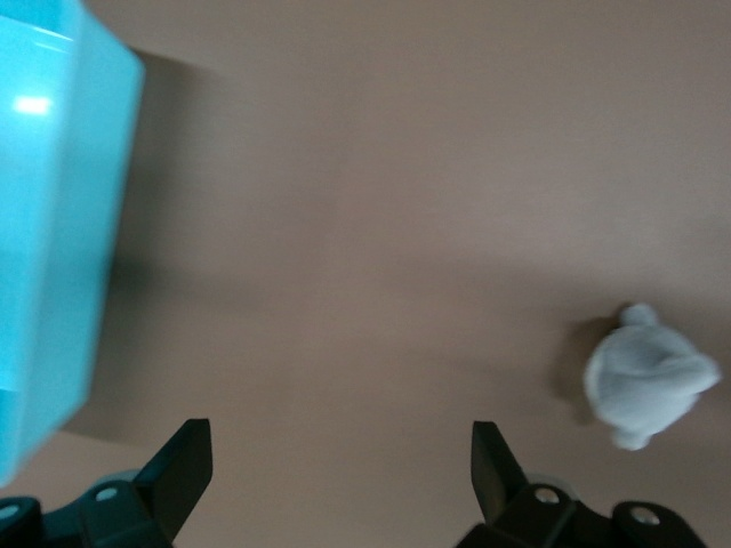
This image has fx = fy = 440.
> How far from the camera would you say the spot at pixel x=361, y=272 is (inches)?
15 inches
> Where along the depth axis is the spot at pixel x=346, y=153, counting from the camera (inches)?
14 inches
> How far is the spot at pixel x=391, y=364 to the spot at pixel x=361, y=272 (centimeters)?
9 centimeters
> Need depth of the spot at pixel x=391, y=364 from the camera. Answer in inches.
16 inches
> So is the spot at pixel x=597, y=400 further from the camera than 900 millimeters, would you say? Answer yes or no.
No
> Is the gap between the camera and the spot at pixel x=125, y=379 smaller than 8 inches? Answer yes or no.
No
